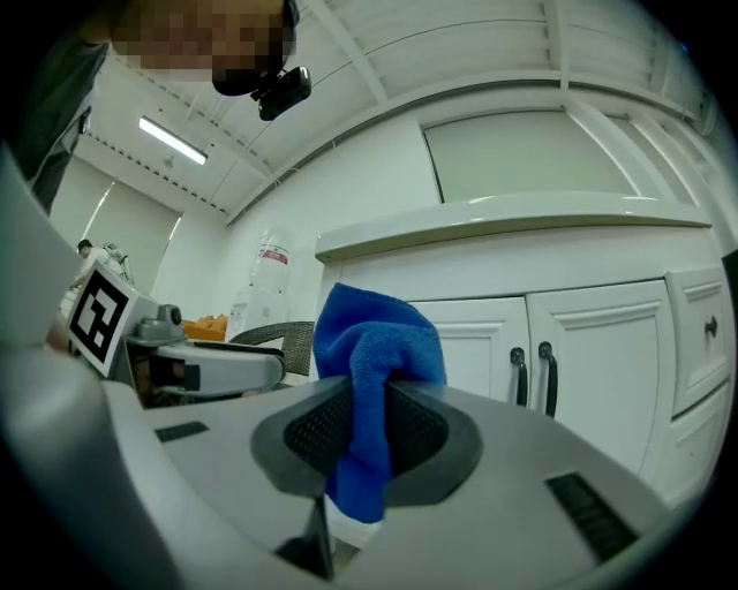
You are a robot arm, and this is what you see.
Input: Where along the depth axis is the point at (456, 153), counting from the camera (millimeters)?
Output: About 1087 mm
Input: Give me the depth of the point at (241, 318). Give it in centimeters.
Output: About 87.3 cm
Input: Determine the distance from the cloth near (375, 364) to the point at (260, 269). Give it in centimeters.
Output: About 123.4 cm
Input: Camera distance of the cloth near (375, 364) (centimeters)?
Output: About 7.7 cm
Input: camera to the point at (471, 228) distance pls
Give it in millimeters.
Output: About 216 mm
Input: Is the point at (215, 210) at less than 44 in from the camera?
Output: No
